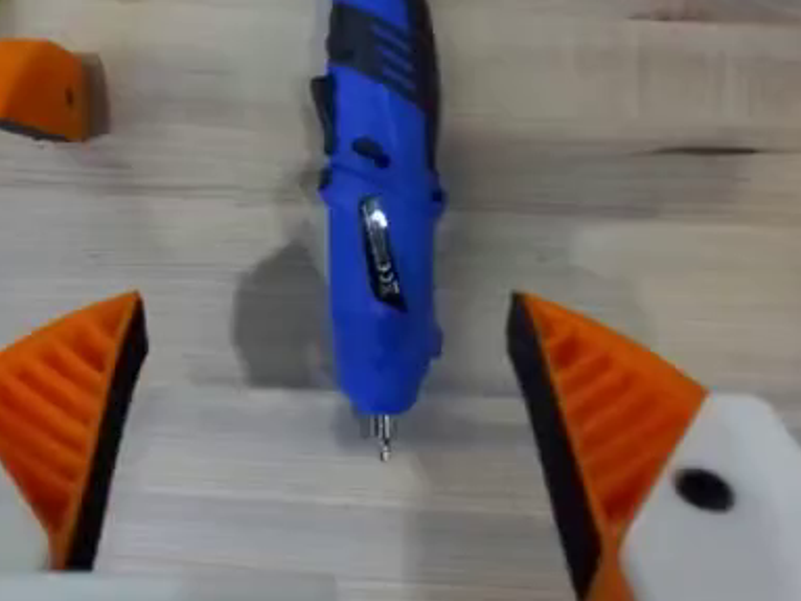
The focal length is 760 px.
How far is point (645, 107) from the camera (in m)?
0.353
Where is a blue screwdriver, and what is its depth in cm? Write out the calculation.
Location: (377, 181)
Edges: (321, 183), (438, 178)
Size in pixels = √((438 − 321)² + (183 − 178)²) = 117 px
Physical size ≈ 5.0 cm
Depth = focal length × physical size ÷ size in pixels = 760 × 5.0 ÷ 117 = 32.5 cm
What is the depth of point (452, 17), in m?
0.352
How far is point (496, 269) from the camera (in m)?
0.363
